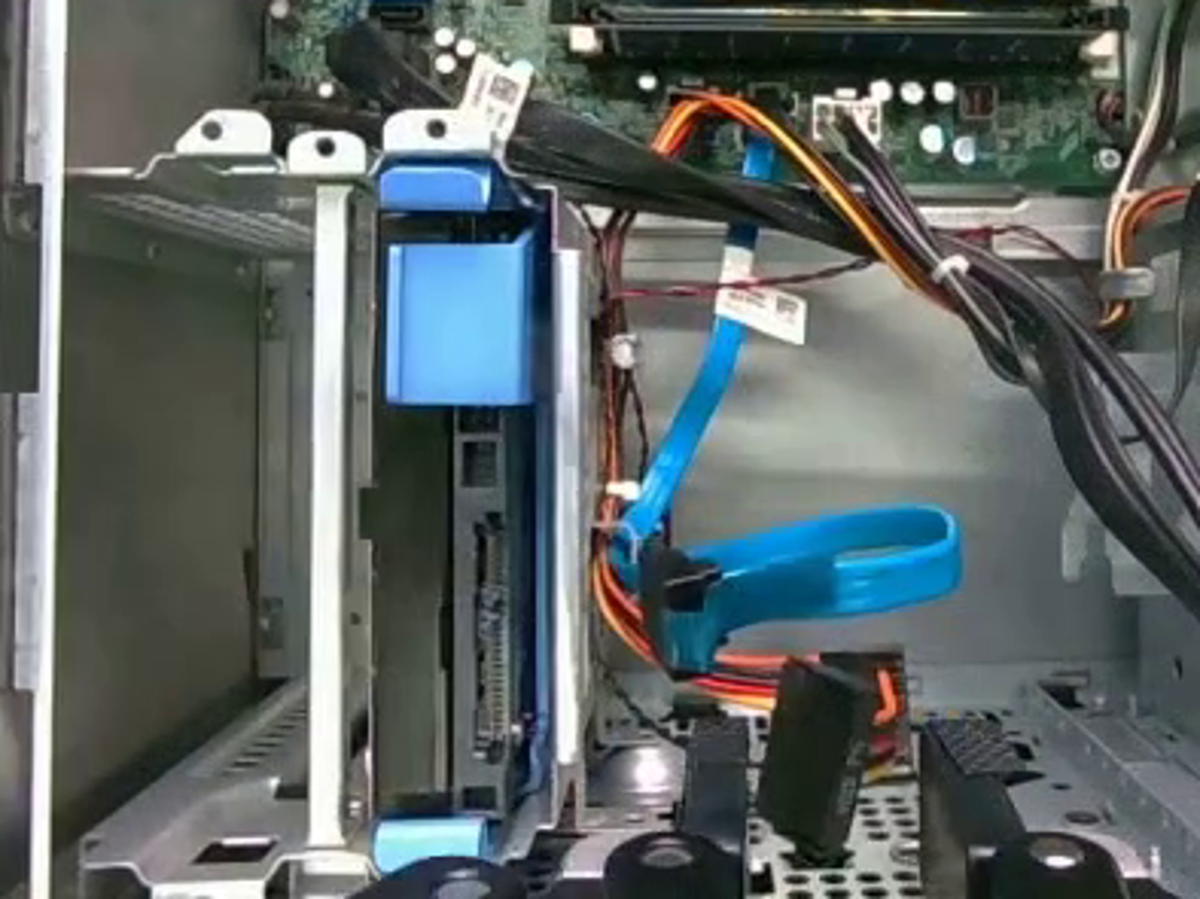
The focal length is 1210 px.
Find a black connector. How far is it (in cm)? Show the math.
Pixel: (820, 735)
Edge pixels: (797, 857), (833, 665)
Span in the image = sqrt((833 - 797)^2 + (857 - 665)^2) = 195 px
Physical span ≈ 2.8 cm
Depth = focal length * physical span / span in the image = 1210 * 2.8 / 195 = 17.4 cm
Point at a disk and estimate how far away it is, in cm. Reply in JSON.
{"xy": [458, 327], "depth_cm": 19.6}
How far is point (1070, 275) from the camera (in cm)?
35.2
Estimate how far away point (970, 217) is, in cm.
35.0
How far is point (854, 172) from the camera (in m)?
0.296
